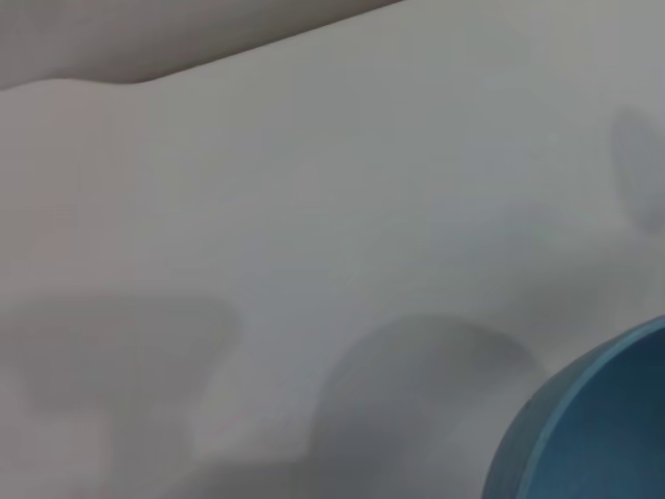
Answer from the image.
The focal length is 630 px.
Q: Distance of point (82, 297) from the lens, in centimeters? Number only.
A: 29.9
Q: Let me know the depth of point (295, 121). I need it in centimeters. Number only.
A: 37.4
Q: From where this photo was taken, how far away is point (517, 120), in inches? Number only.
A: 16.1
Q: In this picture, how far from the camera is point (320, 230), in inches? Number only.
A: 13.4
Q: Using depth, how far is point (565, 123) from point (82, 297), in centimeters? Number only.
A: 31.4
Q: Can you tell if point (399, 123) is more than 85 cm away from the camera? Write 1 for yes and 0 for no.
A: 0
